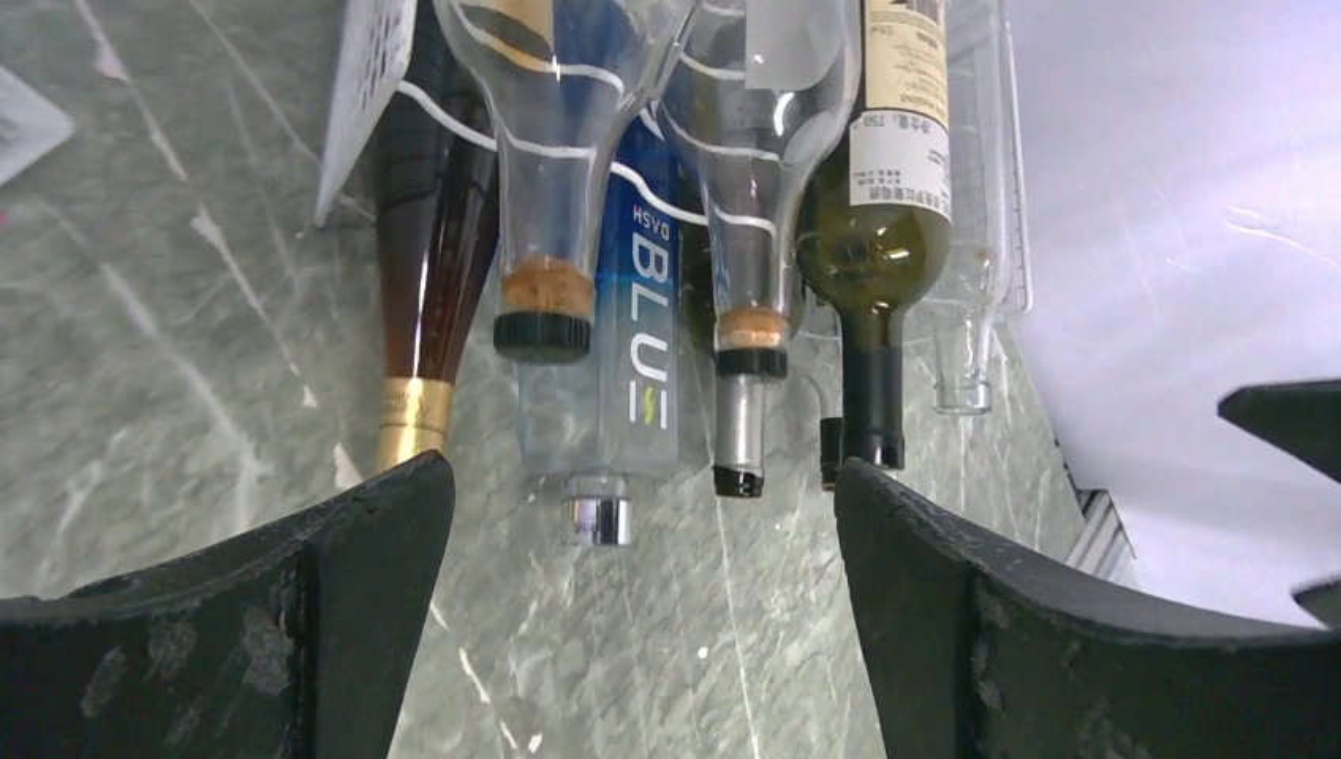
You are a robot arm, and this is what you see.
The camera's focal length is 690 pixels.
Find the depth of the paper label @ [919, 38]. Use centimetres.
31.6 cm

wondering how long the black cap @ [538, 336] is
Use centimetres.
2.8 cm

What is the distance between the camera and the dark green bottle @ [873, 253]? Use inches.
12.1 in

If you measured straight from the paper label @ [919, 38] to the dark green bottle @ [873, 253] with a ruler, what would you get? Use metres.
0.106 m

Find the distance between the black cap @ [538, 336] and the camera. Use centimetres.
19.7 cm

